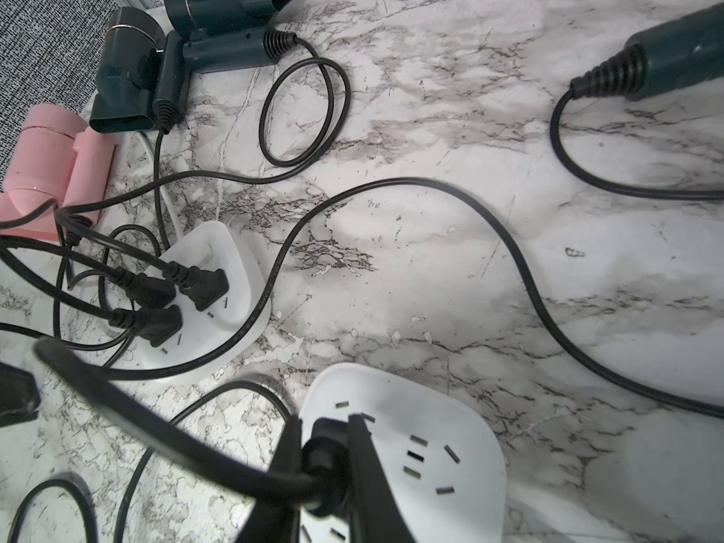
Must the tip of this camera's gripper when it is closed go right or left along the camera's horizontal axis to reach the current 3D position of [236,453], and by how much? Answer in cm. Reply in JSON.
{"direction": "left", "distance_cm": 7.3}

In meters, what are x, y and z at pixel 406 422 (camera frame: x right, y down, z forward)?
(0.020, 0.067, 0.149)

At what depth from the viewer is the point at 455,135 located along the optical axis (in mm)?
229

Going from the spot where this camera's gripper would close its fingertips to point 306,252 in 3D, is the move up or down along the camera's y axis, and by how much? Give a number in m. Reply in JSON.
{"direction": "up", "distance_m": 0.062}

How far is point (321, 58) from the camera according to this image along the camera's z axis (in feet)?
0.933

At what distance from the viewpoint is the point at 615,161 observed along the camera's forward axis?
193mm

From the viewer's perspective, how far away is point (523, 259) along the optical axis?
0.612ft

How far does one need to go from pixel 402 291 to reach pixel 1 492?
0.381 m

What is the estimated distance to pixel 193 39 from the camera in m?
0.334

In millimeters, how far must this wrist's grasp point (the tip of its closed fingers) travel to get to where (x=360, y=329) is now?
105

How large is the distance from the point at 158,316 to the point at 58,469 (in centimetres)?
17.2

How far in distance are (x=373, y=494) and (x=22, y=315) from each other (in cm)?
46.2

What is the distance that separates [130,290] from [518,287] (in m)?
0.247

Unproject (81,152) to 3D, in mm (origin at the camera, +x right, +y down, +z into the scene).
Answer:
(-338, -133, 326)

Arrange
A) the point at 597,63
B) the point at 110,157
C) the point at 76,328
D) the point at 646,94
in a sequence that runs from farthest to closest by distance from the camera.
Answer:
the point at 110,157, the point at 76,328, the point at 597,63, the point at 646,94

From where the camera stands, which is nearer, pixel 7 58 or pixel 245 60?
pixel 245 60

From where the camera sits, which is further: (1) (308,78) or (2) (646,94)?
(1) (308,78)

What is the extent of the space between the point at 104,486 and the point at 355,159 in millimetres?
304

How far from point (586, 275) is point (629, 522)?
0.102m

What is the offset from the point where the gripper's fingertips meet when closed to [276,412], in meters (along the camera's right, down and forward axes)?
(-0.047, 0.038, 0.101)

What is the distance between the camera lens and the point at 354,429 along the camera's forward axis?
0.283ft

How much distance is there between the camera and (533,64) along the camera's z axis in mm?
232

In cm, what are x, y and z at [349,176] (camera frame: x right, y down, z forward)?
(-1.2, -7.1, 24.2)

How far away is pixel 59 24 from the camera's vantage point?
440 millimetres

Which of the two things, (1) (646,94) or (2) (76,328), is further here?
(2) (76,328)

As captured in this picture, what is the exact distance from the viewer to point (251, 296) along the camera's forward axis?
19.8 centimetres

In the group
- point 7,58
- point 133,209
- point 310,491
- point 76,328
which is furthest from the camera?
point 7,58
